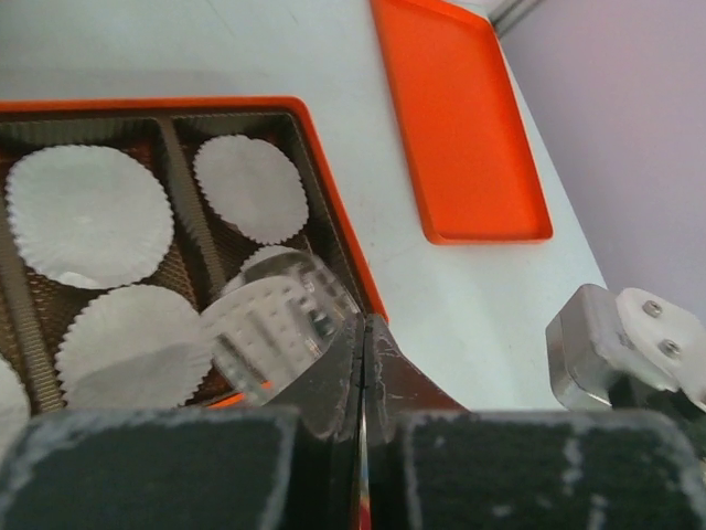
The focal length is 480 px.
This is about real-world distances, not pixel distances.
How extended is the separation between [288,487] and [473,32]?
2.304 ft

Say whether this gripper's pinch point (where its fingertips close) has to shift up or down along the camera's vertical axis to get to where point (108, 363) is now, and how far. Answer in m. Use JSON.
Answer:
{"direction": "down", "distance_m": 0.042}

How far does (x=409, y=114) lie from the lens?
0.517 metres

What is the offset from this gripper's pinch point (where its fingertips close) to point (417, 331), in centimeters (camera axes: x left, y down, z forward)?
(-5.6, 4.4, 28.9)

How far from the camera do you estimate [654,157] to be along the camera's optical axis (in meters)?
0.597

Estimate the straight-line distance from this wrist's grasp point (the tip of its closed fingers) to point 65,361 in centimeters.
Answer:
21.0

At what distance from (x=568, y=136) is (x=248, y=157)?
0.511m

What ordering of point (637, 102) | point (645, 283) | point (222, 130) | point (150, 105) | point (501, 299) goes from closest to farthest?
point (150, 105) < point (222, 130) < point (501, 299) < point (637, 102) < point (645, 283)

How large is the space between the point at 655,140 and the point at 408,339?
1.442 feet

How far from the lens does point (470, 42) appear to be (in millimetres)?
622

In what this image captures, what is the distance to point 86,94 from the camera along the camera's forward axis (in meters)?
0.344

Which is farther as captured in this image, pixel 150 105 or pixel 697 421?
pixel 150 105

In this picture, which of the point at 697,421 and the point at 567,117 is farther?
the point at 567,117

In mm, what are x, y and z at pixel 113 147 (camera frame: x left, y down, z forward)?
(163, -80, 328)

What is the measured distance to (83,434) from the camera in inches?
1.33

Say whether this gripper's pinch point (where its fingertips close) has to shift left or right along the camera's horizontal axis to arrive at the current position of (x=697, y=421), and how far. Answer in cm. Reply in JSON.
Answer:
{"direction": "right", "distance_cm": 8.3}

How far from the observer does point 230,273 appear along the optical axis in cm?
34.0

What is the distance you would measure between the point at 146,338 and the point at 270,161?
16.3 centimetres

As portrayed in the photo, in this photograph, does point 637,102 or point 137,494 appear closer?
point 137,494

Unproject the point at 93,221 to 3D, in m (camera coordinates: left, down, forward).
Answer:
(0.166, -0.028, 0.308)

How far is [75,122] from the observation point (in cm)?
29.5

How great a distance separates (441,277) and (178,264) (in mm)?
254

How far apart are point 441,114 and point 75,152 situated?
0.383 meters

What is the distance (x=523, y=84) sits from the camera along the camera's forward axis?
714mm

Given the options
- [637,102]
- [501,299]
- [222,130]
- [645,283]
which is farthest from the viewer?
[645,283]

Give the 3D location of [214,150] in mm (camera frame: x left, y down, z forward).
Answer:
(104, -86, 361)

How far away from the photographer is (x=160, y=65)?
38.2 cm
